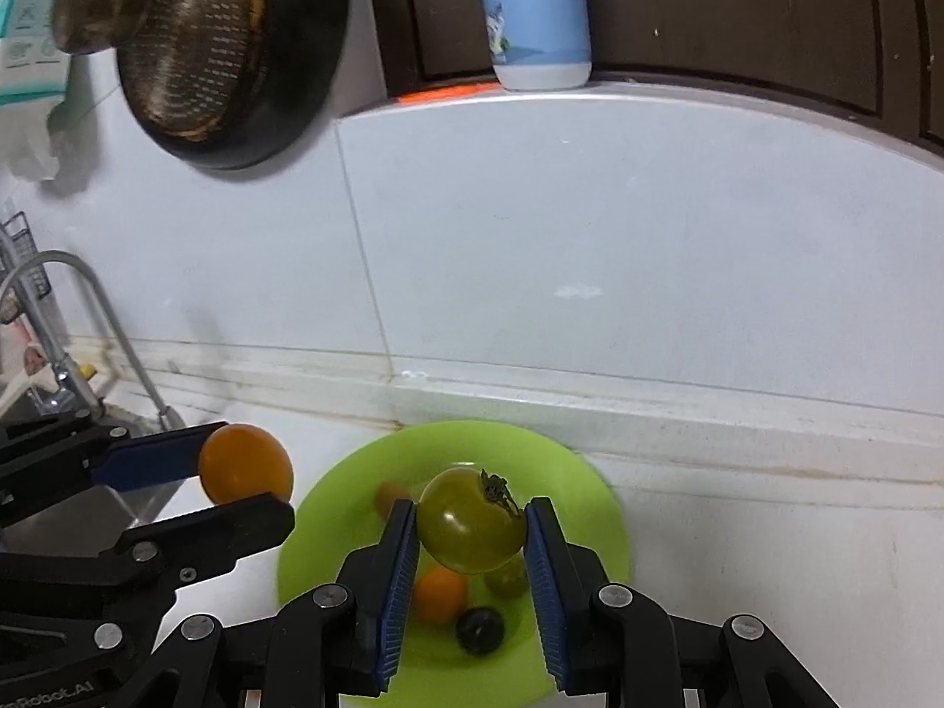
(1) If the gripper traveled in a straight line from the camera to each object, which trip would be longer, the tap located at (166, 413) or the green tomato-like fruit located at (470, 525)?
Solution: The tap.
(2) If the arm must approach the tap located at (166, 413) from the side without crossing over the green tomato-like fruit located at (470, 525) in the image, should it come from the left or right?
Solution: Left.
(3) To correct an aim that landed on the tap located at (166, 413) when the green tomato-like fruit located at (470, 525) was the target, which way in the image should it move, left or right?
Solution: Right.
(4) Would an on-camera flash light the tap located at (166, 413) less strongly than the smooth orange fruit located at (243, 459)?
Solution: Yes.
